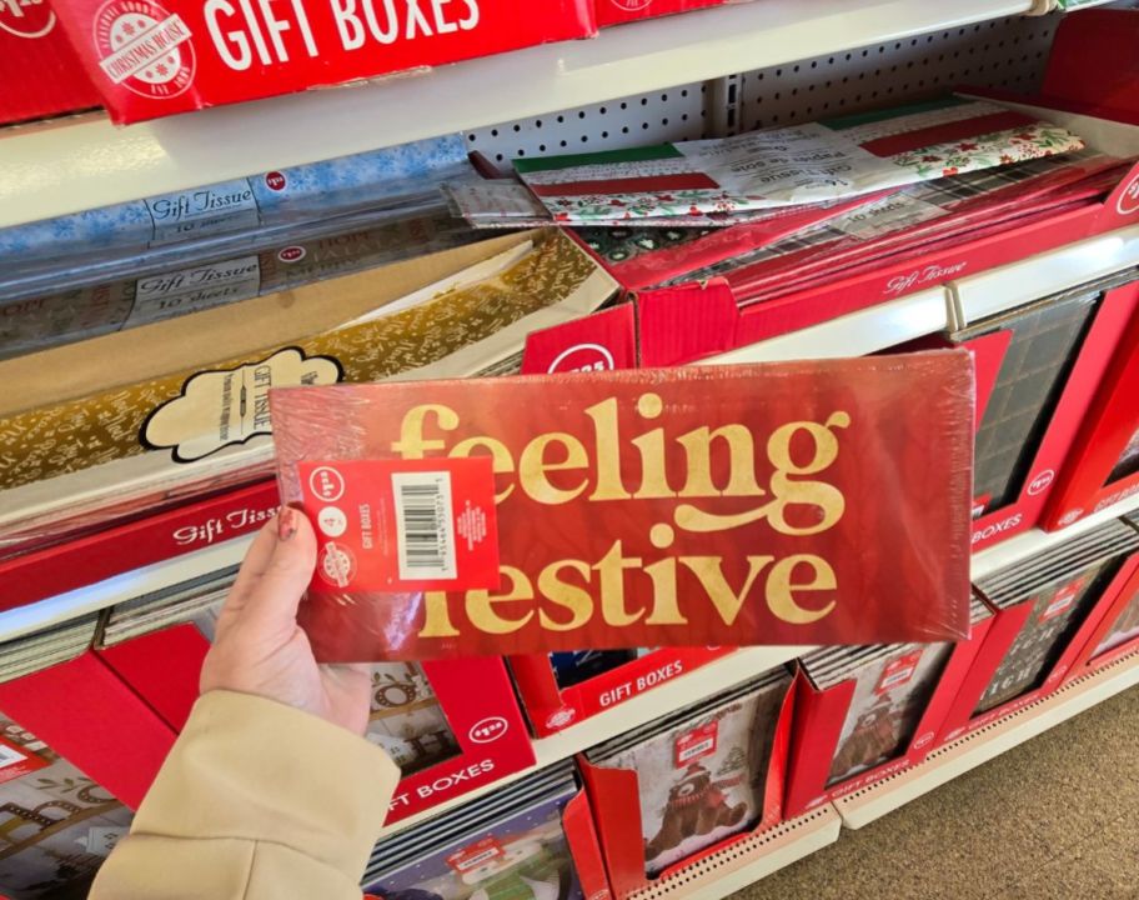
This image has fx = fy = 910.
Give me a length estimate for the cellophane wrapped package near 635,506. (in meters) 0.335 metres.
